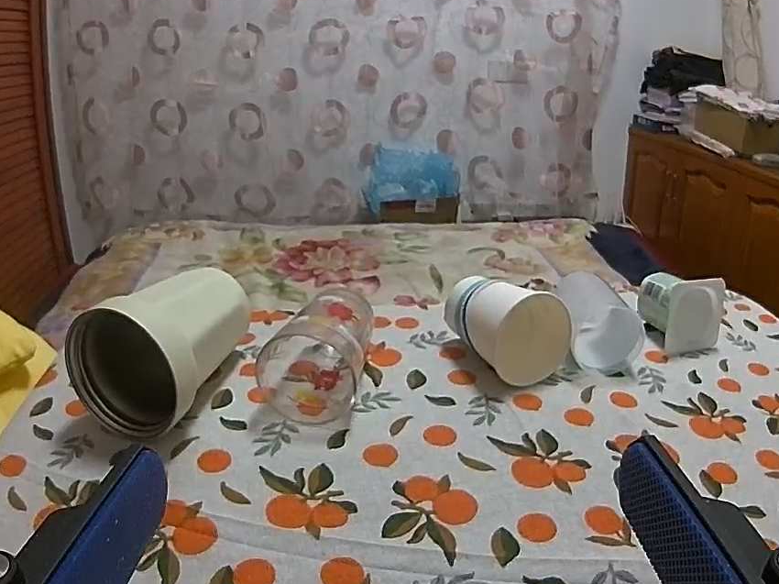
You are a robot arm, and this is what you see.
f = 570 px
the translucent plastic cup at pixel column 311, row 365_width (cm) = 5.8
